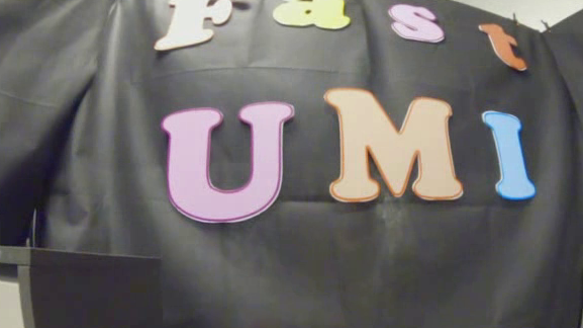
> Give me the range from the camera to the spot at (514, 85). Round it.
86 centimeters
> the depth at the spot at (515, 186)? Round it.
72 centimeters
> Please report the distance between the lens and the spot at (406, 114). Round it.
76 centimeters
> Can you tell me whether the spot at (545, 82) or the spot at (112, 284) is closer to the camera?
The spot at (112, 284)
